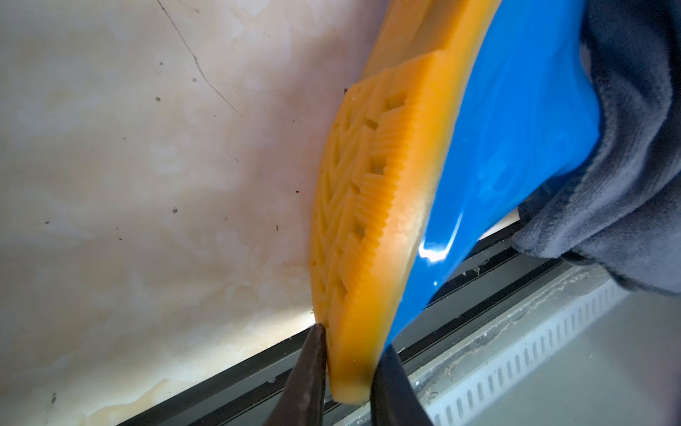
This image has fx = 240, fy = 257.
**Question:** Going by the photo, to move the glossy blue rubber boot located at column 526, row 130 to where the orange-yellow sole located at column 391, row 178 is, would you go right or left? Format: JSON
**Answer:** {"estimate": "left"}

**Question:** which way from the cloth located at column 604, row 213 is the gripper in the image, left or right? Format: JSON
**Answer:** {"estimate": "left"}

**Question:** Which way, closer to the camera or farther from it, must the orange-yellow sole located at column 391, row 178 be carried to arrive at the glossy blue rubber boot located at column 526, row 130? Format: JSON
**Answer:** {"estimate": "farther"}

